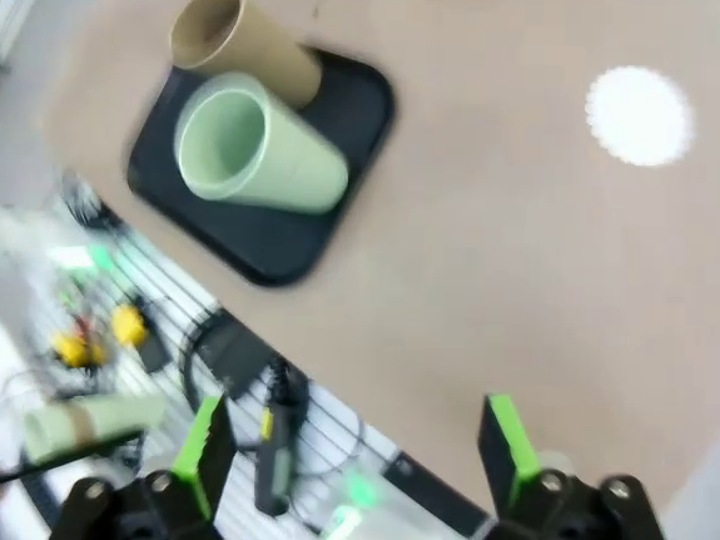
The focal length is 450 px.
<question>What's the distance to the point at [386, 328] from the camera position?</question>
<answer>around 42.6 cm</answer>
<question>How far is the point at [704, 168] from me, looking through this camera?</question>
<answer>around 31.9 cm</answer>
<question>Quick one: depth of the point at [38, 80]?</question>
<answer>around 222.1 cm</answer>
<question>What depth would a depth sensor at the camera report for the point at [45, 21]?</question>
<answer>around 229.1 cm</answer>
